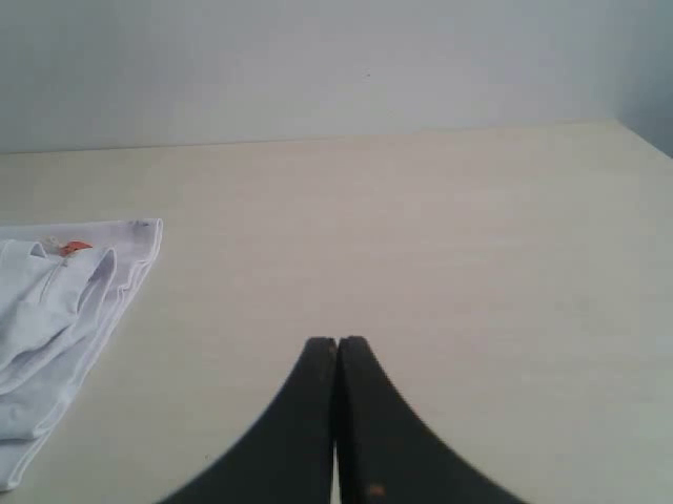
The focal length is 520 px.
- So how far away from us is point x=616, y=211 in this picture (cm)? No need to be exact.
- 52 centimetres
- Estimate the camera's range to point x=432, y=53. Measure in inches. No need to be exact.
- 24 inches
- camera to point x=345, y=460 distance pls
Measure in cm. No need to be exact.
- 9 centimetres
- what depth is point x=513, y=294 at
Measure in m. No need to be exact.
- 0.42 metres
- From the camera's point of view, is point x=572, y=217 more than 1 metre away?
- nope
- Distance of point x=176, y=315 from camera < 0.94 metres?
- yep
